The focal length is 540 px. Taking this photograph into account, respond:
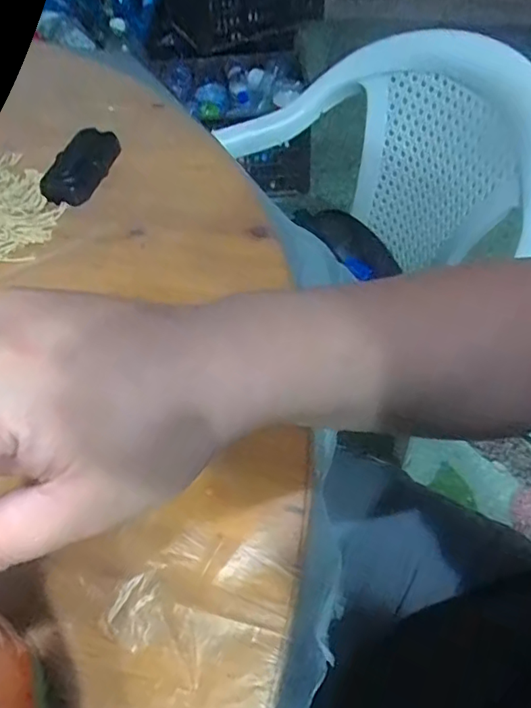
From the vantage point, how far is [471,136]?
71.7 cm

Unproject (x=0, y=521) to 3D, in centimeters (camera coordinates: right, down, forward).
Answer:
(-8.7, 5.5, 17.6)

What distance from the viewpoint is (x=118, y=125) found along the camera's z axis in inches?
23.83

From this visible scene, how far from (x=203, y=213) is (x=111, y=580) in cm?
33.7

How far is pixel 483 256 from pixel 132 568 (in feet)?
2.18

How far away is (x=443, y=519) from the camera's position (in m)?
0.50

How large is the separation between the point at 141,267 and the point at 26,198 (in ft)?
0.49

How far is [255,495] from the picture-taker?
1.203ft

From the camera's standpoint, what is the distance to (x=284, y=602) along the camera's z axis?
0.33m

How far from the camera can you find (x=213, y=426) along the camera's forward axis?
0.632 feet

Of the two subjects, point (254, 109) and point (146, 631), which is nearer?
point (146, 631)

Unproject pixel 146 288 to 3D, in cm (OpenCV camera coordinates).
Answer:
(-10.5, -5.7, 47.4)

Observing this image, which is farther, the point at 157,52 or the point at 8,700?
the point at 157,52

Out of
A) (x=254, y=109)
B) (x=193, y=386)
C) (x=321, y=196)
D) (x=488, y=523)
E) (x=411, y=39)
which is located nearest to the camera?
(x=193, y=386)

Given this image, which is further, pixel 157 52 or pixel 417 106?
pixel 157 52

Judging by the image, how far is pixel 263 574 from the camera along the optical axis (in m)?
0.33

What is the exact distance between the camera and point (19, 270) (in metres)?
0.48

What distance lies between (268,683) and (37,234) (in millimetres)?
420

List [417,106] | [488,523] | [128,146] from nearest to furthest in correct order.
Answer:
1. [488,523]
2. [128,146]
3. [417,106]

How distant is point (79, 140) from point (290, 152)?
103.4 cm

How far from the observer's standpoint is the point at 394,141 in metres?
0.80

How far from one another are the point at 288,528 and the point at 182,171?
38.6cm

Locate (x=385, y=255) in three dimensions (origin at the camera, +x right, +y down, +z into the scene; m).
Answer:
(0.202, -0.166, 0.904)
